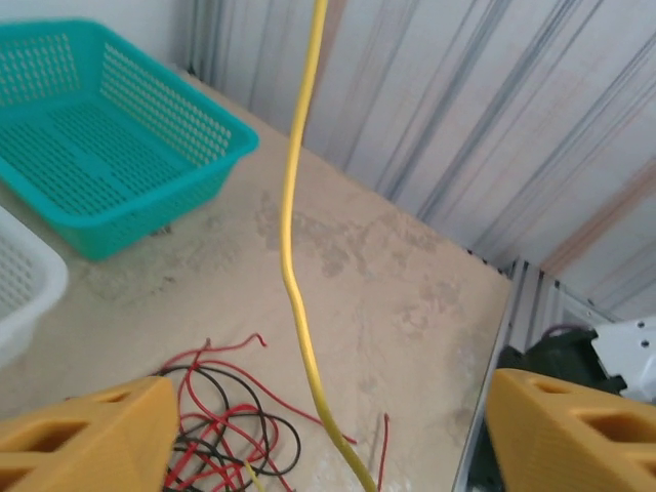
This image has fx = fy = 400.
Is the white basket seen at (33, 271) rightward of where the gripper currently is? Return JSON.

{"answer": false}

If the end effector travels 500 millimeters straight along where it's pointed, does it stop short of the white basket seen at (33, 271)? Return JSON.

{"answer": false}

